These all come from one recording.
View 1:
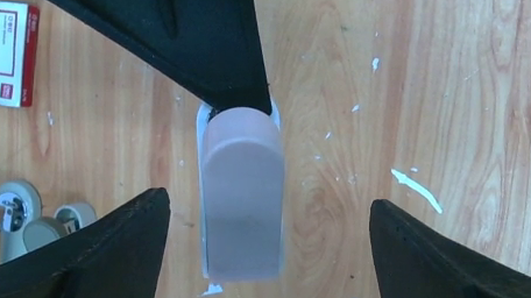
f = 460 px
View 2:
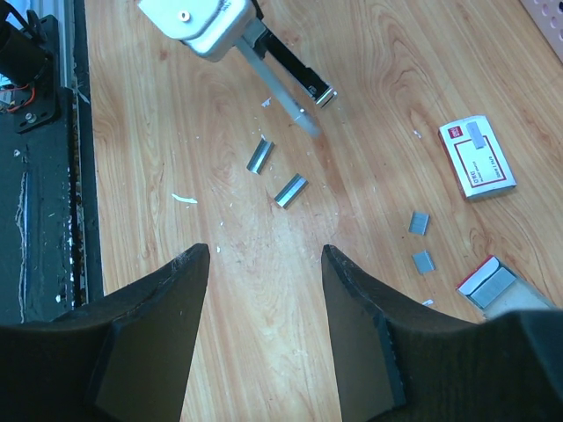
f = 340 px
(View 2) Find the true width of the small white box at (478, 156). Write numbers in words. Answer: four centimetres
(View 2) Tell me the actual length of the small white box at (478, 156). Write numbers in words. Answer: seven centimetres
